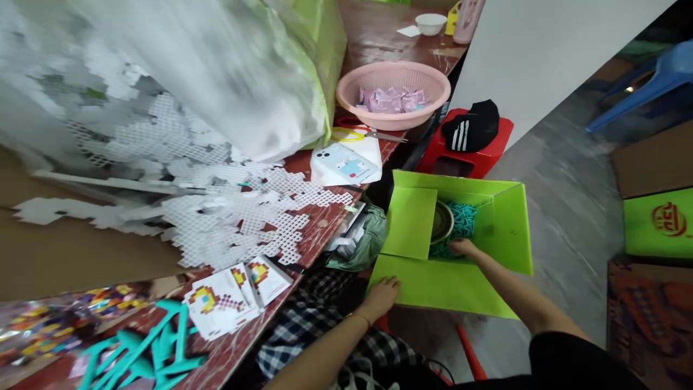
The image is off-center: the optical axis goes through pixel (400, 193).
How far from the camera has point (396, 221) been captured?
646 mm

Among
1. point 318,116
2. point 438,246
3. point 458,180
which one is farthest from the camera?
point 438,246

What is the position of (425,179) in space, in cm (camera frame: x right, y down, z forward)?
(8.5, -6.4, 58.4)

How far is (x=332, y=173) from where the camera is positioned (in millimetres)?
384

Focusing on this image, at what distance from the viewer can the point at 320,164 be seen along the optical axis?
39.5 cm

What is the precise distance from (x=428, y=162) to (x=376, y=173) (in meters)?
0.429

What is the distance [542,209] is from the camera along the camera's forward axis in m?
1.007

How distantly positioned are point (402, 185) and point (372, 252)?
325 mm

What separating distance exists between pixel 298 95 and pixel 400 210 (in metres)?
0.502

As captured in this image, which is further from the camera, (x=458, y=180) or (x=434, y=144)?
(x=434, y=144)

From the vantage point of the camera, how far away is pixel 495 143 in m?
0.631

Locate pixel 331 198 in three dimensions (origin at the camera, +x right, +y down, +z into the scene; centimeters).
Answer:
(-14.4, 1.5, 35.9)

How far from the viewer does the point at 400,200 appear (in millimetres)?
658

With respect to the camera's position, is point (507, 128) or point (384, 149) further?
point (507, 128)

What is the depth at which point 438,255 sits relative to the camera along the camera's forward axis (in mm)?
821

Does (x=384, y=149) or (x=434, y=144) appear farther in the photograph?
(x=434, y=144)

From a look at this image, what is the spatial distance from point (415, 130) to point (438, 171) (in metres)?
0.384

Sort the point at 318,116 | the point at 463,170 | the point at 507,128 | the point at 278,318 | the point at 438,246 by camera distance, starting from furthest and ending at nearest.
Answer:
1. the point at 463,170
2. the point at 438,246
3. the point at 507,128
4. the point at 278,318
5. the point at 318,116

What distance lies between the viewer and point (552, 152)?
1096 millimetres

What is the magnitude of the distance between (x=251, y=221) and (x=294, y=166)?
0.176 meters

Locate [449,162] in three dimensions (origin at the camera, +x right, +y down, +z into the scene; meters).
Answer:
(0.325, -0.271, 1.145)

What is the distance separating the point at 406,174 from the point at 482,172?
1.153 feet

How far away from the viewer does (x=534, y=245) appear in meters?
0.932
